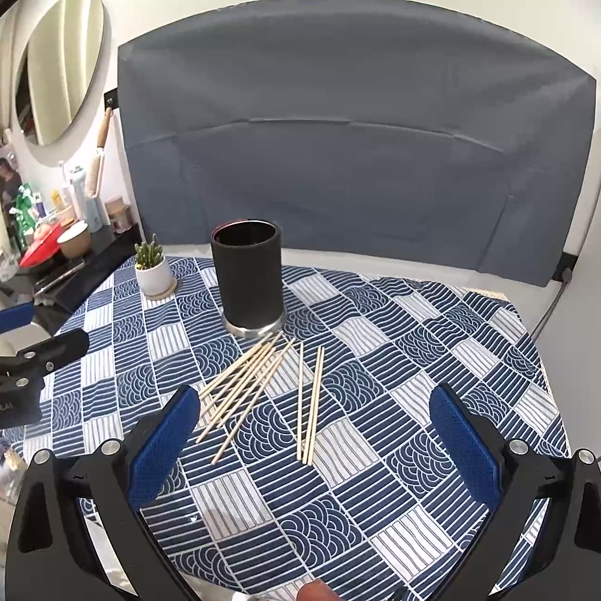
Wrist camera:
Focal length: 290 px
[request] How broad is the black holder cup @ 246,249? Use centimeters. Format: JSON
[reply] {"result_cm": 9.9}
[request] How long do you think the black holder cup @ 246,249 is? Use centimeters. Format: JSON
[reply] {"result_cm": 19.7}
[request] How far is the white pot @ 153,280 from me, looking through this camera? Use centimeters. Format: JSON
[reply] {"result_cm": 51.6}
[request] What's the range from the camera to the black holder cup @ 246,249? Use centimeters. Format: JSON
[reply] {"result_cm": 37.8}
